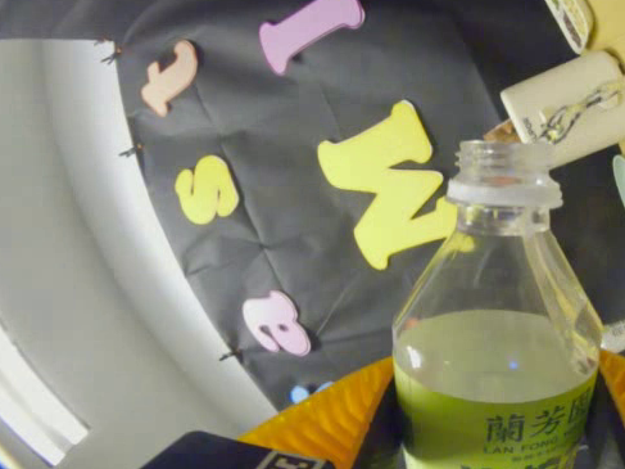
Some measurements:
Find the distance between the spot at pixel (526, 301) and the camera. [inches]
Estimated at 4 inches.
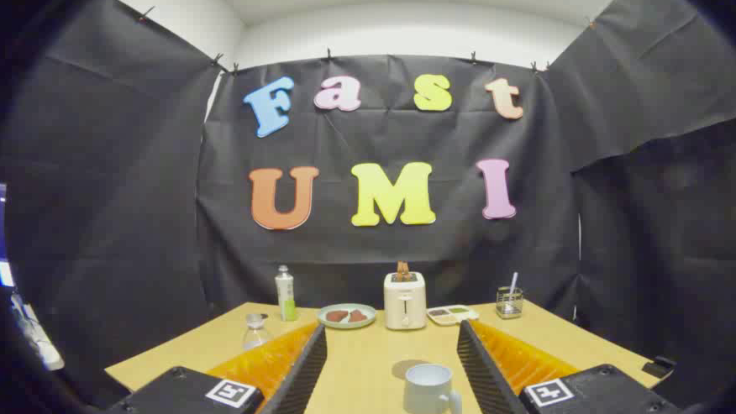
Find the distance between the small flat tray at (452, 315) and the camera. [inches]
Estimated at 31 inches.
